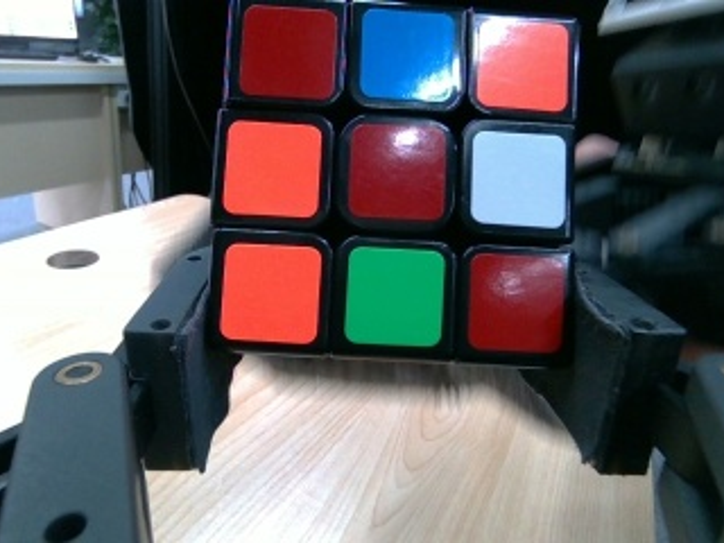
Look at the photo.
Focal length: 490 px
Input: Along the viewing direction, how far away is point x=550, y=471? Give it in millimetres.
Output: 306 mm
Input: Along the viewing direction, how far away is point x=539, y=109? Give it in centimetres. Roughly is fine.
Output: 9 cm
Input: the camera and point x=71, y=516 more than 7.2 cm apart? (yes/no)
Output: No
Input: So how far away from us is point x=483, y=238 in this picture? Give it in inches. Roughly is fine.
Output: 3 in
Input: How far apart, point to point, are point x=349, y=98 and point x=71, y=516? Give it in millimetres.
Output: 71 mm
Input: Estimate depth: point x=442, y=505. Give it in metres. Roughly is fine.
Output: 0.27 m
